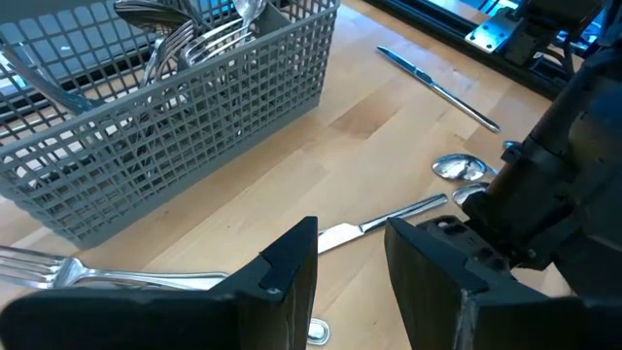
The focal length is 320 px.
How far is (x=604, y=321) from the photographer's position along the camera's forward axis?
0.111ft

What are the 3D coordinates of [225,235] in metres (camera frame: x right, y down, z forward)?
(-0.083, 0.054, 0.297)

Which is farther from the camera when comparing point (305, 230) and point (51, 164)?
point (51, 164)

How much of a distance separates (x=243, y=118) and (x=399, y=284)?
263 mm

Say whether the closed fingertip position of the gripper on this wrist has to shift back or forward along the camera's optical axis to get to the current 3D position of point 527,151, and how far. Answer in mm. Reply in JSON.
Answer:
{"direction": "forward", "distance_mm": 95}

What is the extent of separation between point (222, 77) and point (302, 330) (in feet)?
0.758

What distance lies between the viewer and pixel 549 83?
47.5cm

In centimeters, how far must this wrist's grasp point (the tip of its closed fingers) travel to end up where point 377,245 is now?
21.1

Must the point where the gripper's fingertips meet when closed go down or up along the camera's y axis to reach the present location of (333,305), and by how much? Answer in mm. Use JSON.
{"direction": "down", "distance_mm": 91}

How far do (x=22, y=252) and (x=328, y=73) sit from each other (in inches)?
15.53

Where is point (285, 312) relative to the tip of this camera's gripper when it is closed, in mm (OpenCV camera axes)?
(-16, 8, -46)

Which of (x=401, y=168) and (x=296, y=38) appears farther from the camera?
(x=401, y=168)

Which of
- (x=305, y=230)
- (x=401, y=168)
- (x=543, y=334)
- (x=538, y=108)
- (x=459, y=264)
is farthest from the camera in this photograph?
(x=538, y=108)

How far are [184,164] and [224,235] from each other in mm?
77

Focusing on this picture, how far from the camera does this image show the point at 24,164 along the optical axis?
18.8 cm

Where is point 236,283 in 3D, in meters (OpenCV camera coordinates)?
(-0.015, 0.021, 0.062)

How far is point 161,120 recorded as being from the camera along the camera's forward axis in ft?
0.803

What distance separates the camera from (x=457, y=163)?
376mm

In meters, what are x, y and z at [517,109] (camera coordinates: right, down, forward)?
(0.300, -0.101, 0.460)

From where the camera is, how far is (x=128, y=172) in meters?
0.253

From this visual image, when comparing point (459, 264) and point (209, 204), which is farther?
point (209, 204)

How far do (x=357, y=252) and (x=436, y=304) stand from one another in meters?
0.240

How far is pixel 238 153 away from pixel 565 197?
28.8 cm

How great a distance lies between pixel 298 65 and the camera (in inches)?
12.92

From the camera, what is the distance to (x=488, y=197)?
0.229 m

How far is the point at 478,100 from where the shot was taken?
461 millimetres

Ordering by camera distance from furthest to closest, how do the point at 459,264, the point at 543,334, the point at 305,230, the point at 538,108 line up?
the point at 538,108, the point at 305,230, the point at 459,264, the point at 543,334
